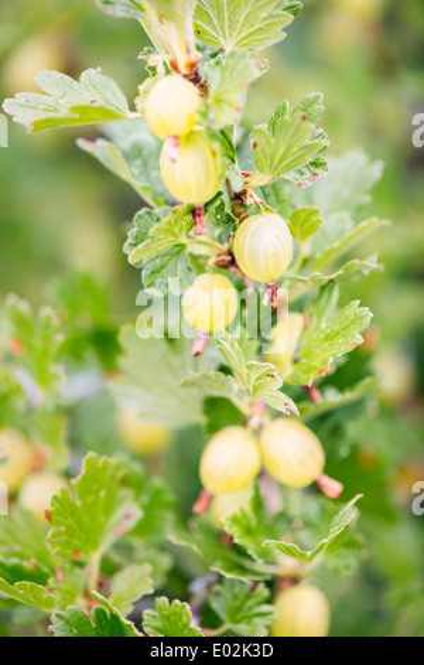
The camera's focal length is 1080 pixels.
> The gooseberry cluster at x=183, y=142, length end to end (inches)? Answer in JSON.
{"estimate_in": 1.3}
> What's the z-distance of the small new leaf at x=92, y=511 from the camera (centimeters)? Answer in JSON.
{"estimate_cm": 31.6}
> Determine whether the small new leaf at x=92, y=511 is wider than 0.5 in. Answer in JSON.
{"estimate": true}
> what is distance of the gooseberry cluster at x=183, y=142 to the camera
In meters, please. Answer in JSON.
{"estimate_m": 0.268}
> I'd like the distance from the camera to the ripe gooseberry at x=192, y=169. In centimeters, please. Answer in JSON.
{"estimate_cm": 26.6}
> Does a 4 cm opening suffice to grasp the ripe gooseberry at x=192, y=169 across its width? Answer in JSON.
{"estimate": true}
